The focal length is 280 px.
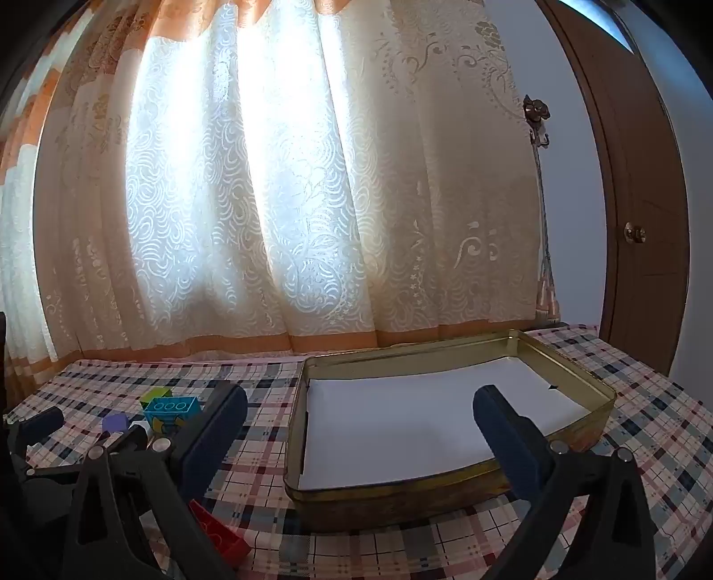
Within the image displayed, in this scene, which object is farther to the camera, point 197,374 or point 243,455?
point 197,374

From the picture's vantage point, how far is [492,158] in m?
0.354

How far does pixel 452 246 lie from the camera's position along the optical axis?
0.401 metres

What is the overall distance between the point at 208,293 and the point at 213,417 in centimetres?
42.4

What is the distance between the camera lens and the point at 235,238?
37.2cm

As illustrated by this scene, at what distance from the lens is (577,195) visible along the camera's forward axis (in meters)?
0.448

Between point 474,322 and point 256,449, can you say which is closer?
point 256,449

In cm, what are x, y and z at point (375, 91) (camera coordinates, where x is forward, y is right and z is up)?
(32.4, 2.4, 33.0)

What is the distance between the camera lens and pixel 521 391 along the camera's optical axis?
0.869 ft

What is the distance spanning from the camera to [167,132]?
0.323 metres

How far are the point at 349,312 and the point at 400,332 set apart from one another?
92 millimetres

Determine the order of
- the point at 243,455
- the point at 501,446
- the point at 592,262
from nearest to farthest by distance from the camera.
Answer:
the point at 501,446, the point at 243,455, the point at 592,262

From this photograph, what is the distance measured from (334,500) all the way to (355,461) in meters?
0.080

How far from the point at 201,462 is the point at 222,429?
0.053 ft

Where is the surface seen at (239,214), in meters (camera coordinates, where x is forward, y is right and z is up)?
(0.360, -0.178, 0.136)

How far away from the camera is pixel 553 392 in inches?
9.68

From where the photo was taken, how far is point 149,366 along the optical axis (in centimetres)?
40.1

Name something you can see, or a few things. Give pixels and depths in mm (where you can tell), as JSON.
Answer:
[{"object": "brown door", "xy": [645, 200]}, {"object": "red brick", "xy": [219, 533]}, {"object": "gold tin", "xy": [579, 370], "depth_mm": 213}]
